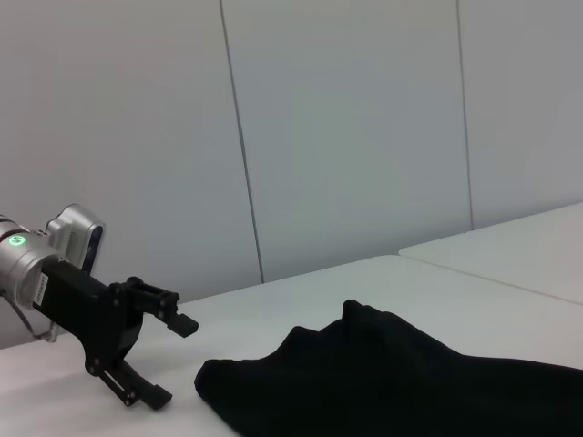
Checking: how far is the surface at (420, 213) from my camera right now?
972 mm
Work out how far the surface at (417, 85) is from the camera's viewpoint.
930 mm
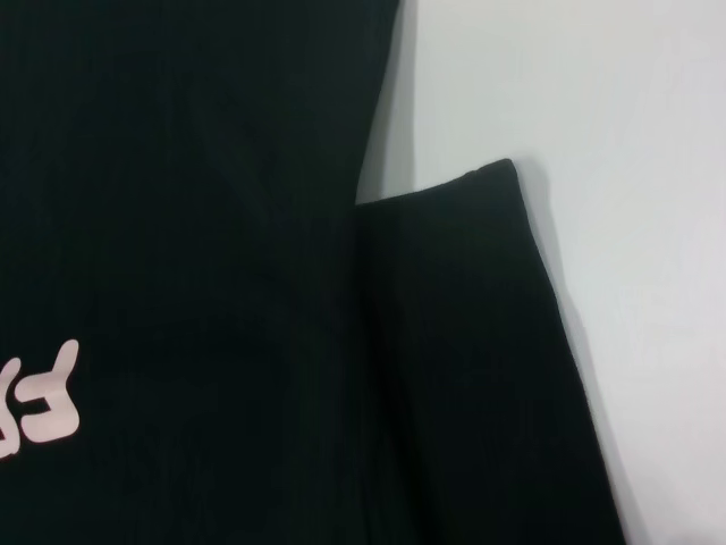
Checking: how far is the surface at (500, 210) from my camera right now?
230 mm
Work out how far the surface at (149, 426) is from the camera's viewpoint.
283 mm
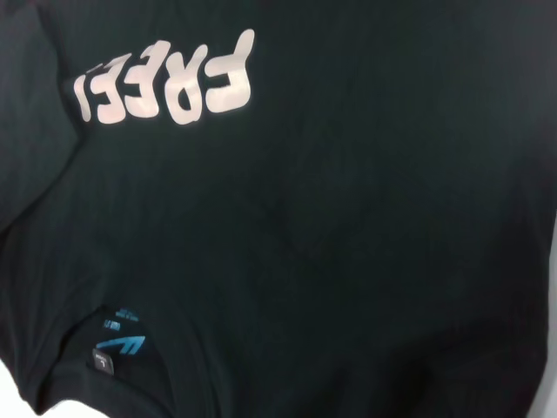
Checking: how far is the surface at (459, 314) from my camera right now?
206 mm
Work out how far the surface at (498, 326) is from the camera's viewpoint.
198 mm
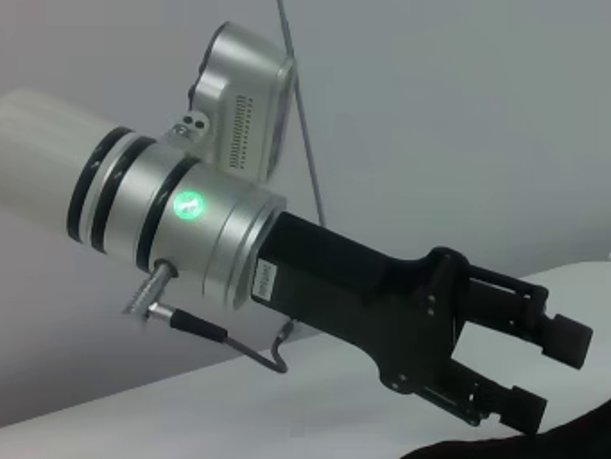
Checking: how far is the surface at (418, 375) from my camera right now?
486 mm
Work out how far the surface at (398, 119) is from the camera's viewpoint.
862 mm
